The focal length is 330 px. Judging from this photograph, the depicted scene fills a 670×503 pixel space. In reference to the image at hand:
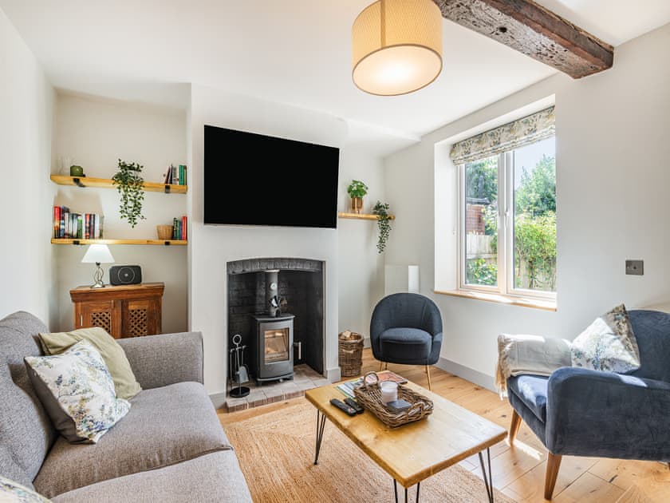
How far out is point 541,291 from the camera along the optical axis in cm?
281

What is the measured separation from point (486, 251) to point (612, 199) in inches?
48.5

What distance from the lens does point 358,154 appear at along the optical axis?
421cm

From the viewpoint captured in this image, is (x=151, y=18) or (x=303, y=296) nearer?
(x=151, y=18)

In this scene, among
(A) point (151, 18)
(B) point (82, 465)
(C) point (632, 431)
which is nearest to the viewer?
(B) point (82, 465)

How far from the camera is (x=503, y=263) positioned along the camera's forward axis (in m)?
3.11

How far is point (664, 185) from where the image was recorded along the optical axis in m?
1.97

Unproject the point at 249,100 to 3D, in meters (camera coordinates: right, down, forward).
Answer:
(-0.74, -1.30, 2.84)

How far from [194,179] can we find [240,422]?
1.90m

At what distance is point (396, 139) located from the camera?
3.69 m

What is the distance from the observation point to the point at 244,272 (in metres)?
2.94

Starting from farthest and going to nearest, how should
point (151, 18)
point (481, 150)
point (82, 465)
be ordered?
point (481, 150), point (151, 18), point (82, 465)

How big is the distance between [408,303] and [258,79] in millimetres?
2424

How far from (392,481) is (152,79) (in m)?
3.19

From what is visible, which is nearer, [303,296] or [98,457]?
[98,457]

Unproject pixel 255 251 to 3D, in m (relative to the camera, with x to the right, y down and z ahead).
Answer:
(-0.69, 0.00, 2.88)

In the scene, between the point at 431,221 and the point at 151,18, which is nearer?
the point at 151,18

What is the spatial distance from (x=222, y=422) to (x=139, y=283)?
4.65ft

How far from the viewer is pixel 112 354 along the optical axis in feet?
5.69

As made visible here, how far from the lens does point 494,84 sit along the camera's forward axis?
2.62 m

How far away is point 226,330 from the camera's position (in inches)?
108

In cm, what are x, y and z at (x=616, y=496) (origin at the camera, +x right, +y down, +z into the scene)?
(143, 124, 168)

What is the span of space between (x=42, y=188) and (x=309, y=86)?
85.0 inches
